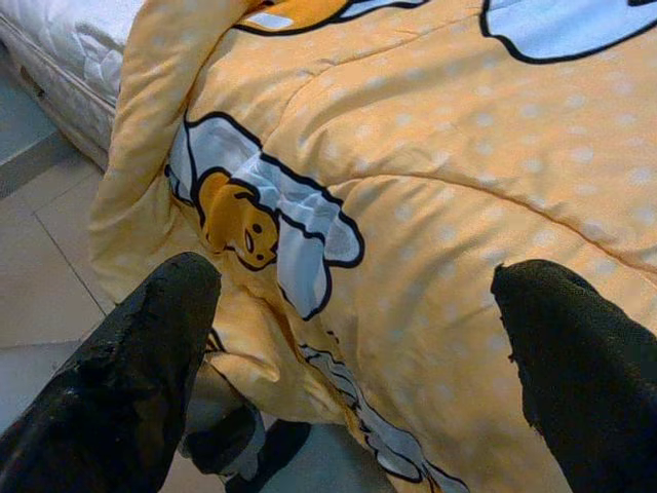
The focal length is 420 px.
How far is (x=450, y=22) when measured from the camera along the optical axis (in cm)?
31.0

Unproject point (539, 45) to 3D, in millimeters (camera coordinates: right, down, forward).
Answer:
(143, -134, 281)

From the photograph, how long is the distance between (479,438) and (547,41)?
267 mm

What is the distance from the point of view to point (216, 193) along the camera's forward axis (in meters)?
0.394

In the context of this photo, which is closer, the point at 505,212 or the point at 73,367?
the point at 73,367

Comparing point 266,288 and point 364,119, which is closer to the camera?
point 364,119

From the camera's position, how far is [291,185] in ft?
1.027

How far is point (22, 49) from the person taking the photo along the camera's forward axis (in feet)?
2.946

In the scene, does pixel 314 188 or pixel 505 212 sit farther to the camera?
pixel 314 188

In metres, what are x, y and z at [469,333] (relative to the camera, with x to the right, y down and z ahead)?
(0.080, 0.051, 0.236)

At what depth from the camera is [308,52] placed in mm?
336

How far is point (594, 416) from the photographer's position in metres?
0.066

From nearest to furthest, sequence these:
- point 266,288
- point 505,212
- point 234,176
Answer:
point 505,212 < point 234,176 < point 266,288

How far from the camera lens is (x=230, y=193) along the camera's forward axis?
1.183 feet

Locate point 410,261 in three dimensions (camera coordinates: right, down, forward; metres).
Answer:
(0.049, 0.011, 0.249)

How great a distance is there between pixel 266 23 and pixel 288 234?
197 mm

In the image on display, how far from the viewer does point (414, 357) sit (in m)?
0.279

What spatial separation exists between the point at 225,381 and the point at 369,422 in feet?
0.510

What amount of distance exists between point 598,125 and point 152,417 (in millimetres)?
263

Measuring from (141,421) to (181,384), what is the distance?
1.2 cm

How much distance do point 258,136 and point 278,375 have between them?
0.249 metres

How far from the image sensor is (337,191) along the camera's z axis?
0.283 m

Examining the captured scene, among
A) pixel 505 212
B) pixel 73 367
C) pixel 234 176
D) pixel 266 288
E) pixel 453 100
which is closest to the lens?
pixel 73 367
